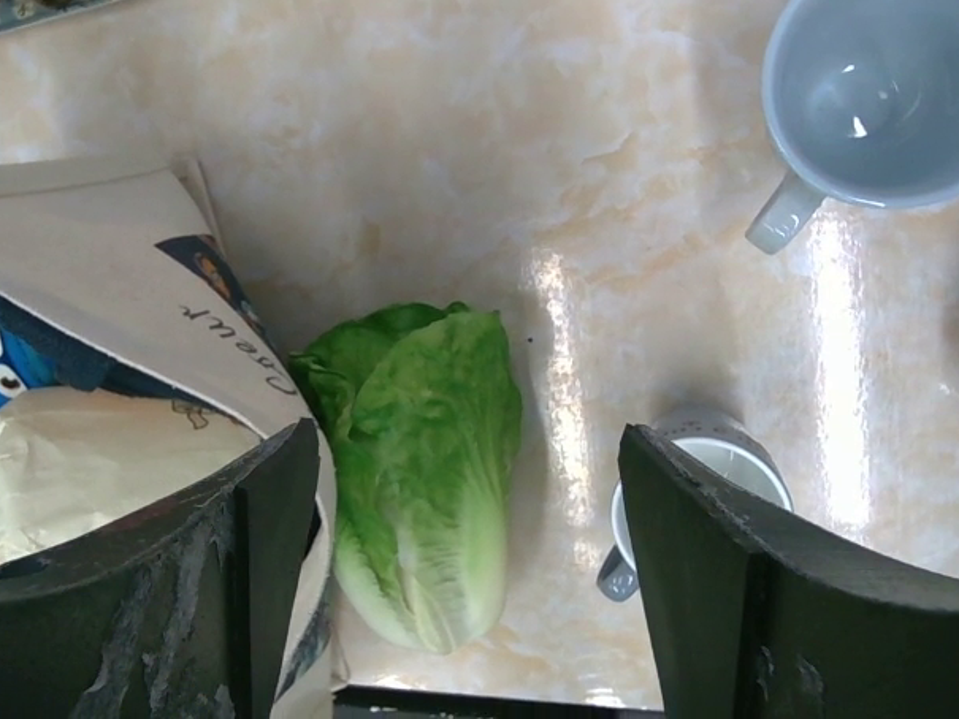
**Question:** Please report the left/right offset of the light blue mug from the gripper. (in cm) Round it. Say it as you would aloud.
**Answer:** Right seventeen centimetres

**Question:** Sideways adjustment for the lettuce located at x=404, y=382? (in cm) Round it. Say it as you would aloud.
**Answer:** Left three centimetres

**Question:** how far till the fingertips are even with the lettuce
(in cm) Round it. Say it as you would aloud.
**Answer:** Ten centimetres

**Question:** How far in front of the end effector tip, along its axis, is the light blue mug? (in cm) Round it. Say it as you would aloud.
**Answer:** Eighteen centimetres

